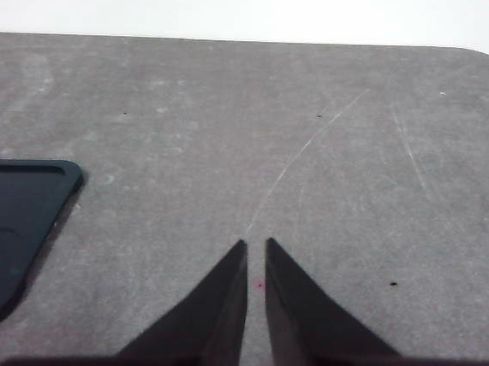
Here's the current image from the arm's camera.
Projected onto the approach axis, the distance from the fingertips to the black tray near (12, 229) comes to 5.3 in.
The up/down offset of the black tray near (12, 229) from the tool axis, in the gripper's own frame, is 2.9 in down.
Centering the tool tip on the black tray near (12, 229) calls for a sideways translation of 6.8 in to the left.
